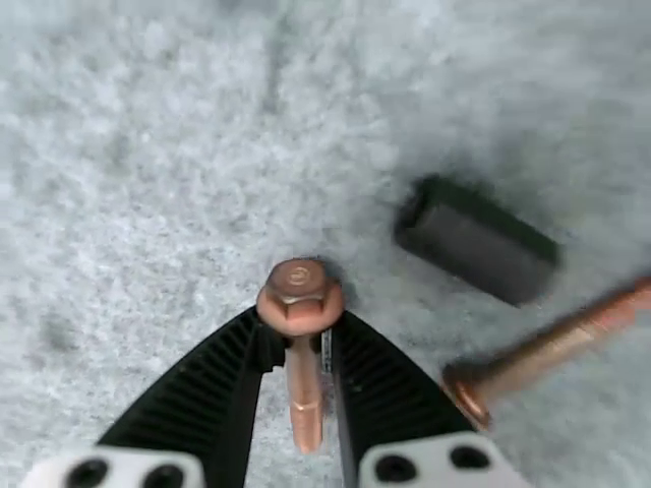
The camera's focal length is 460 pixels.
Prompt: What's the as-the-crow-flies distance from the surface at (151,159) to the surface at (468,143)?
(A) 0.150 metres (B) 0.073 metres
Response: B

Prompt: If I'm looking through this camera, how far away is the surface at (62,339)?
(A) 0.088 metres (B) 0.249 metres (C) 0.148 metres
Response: C

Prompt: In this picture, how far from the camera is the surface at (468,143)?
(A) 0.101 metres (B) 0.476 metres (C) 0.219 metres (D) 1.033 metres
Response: A

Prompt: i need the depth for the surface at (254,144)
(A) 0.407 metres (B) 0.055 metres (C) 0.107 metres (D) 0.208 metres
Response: C

